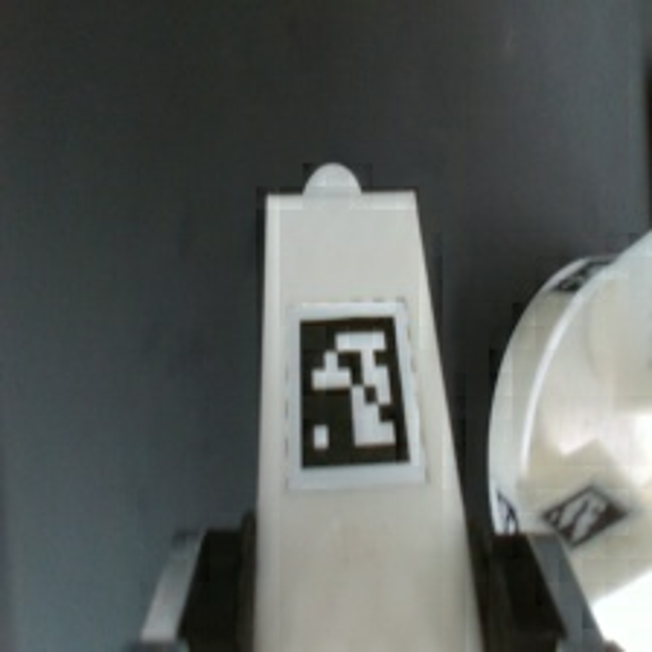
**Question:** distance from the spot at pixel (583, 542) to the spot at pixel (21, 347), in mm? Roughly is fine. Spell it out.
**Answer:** two hundred twenty-three millimetres

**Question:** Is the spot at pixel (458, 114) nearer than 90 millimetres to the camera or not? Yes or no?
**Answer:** no

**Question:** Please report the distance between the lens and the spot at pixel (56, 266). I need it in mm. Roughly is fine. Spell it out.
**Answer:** two hundred two millimetres

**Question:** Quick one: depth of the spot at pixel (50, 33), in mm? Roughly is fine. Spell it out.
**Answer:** two hundred one millimetres

